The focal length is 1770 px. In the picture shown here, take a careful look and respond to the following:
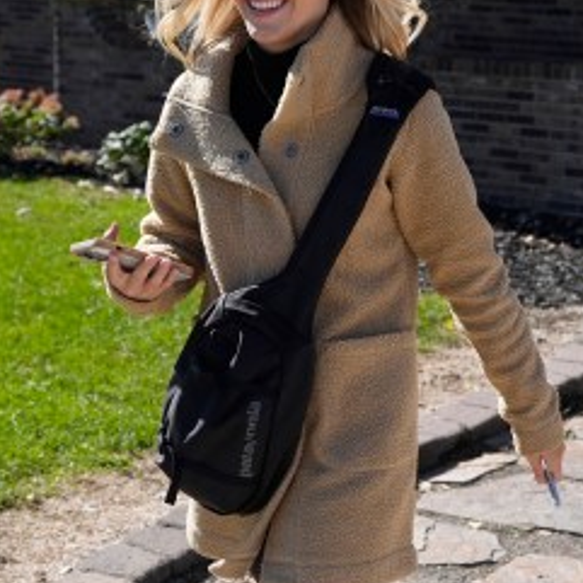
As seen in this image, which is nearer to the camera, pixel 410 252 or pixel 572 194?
pixel 410 252

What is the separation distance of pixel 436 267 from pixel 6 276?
5.76 meters

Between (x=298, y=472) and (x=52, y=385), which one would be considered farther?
(x=52, y=385)

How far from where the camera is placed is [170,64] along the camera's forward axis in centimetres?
1337

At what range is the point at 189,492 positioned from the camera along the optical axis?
2856 mm

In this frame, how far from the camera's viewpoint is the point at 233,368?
9.18ft

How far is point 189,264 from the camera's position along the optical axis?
3.19 metres

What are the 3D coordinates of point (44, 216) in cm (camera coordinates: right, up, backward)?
(-144, 44, -1047)

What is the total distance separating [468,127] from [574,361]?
4452 mm

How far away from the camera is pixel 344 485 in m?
2.91

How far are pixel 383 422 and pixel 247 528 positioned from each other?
286mm

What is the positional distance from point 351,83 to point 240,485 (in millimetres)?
703

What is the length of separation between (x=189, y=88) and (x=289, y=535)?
31.3 inches

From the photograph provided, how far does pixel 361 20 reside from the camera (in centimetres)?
307

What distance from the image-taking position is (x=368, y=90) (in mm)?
2978

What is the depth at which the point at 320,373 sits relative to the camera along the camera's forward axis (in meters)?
2.93

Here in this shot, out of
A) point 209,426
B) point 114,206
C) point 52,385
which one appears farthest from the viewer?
point 114,206

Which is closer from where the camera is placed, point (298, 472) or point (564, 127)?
point (298, 472)

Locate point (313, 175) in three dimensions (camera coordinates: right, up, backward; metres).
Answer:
(0.04, 0.19, -2.96)

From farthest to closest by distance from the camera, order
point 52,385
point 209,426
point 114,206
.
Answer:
1. point 114,206
2. point 52,385
3. point 209,426

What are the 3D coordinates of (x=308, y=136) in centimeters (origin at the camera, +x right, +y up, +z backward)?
(3, 26, -297)

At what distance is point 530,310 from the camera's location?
28.1 feet

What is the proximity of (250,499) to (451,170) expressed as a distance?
66 centimetres
